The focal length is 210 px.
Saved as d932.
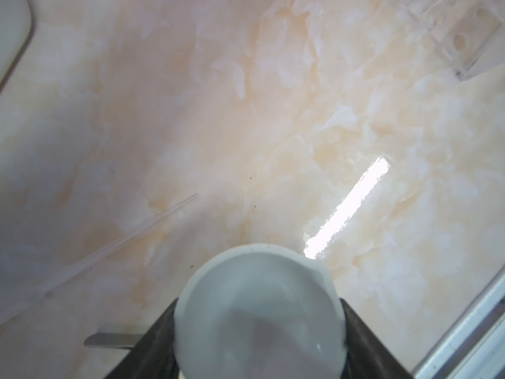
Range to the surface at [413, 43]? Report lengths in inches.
4.9 in
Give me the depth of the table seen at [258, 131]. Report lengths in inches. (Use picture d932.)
5.1 in
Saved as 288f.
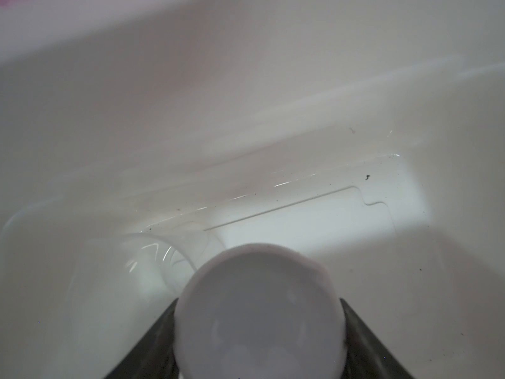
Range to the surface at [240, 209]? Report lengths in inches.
8.1 in
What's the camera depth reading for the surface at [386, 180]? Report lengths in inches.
7.8 in
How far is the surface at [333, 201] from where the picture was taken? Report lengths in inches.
7.9 in
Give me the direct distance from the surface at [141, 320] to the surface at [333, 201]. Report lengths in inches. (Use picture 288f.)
8.3 in
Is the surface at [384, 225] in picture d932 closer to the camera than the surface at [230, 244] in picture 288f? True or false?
true
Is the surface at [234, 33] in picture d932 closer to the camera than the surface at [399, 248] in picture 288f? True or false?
true
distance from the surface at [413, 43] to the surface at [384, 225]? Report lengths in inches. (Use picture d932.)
4.1 in
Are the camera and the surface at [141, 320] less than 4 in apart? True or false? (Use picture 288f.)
false
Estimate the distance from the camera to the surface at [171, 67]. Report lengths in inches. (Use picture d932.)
5.0 in
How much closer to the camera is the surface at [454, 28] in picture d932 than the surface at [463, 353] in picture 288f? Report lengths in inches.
2.2 in
